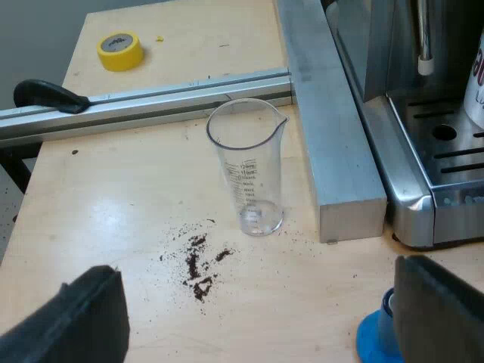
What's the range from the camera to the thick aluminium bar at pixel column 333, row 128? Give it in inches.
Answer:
15.8
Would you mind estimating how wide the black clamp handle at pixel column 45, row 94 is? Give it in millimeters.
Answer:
27
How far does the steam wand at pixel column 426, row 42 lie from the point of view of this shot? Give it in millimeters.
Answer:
367
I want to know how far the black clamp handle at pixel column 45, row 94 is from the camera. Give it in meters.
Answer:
0.503
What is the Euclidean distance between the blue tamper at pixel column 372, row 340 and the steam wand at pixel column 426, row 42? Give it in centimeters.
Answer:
23.3
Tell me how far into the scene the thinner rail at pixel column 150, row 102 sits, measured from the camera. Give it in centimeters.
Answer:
50.2
